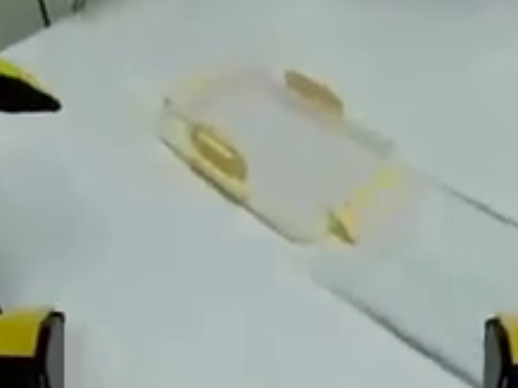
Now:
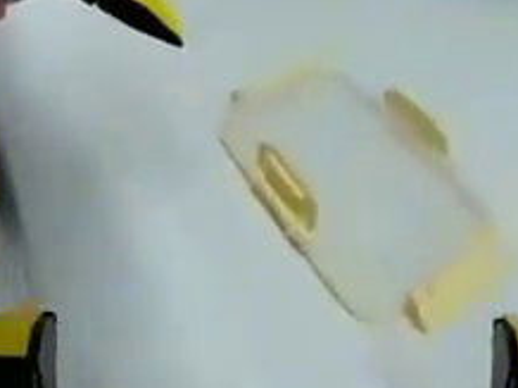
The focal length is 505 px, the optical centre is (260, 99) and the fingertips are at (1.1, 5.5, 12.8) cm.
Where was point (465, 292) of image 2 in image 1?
[381, 208]
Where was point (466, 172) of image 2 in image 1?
[363, 122]
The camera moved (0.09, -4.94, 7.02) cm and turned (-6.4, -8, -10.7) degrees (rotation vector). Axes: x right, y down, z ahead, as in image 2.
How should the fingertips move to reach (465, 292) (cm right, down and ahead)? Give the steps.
Same point in image 1: (381, 208)
Lens distortion: too large to triangulate
Depth ~ 23.5 cm
Right of the camera ~ 10.8 cm
Down from the camera ~ 10.1 cm
From the fingertips = (right, down, depth) - fingertips = (10.8, 10.1, 23.5) - (1.1, 5.5, 12.8) = (9.7, 4.6, 10.7) cm
Is that point where the fingertips would close? no
